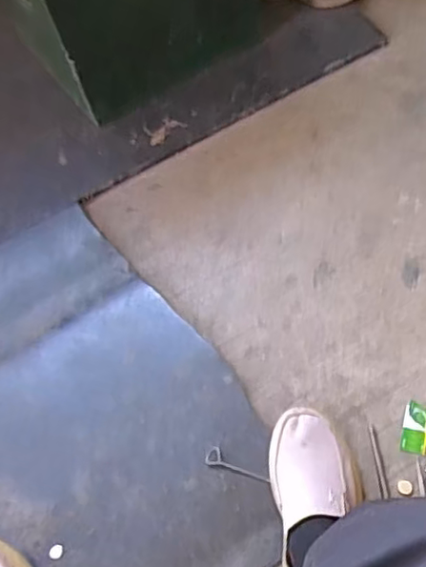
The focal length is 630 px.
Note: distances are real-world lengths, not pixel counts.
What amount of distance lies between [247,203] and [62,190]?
0.268m

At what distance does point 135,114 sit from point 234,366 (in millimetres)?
450

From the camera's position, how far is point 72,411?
78.9 centimetres

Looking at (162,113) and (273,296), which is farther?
(162,113)

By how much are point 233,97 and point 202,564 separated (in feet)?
2.273

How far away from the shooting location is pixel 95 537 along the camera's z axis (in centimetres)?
70.4

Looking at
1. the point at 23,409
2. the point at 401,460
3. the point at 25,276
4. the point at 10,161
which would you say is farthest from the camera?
the point at 10,161

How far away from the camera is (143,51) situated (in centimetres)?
99.0

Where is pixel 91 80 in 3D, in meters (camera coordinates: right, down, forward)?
(-0.169, -0.291, 0.975)

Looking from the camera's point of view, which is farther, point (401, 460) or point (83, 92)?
point (83, 92)

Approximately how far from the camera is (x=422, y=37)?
3.379 feet

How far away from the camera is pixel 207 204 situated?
0.945 meters

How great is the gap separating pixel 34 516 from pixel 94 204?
0.439m

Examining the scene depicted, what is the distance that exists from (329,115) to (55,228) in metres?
0.441

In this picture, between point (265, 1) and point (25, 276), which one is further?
point (265, 1)

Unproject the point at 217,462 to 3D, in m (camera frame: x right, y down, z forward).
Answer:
(0.007, 0.206, 0.722)

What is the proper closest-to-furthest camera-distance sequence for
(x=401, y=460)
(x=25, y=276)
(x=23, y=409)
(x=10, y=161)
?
(x=401, y=460)
(x=23, y=409)
(x=25, y=276)
(x=10, y=161)

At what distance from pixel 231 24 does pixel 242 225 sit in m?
0.342

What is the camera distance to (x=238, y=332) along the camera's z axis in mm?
827

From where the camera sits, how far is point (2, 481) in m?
0.744

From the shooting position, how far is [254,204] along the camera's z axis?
3.067 ft

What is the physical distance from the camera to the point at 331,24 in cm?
106.7

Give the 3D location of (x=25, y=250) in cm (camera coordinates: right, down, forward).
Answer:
(-25.3, -4.3, 92.8)
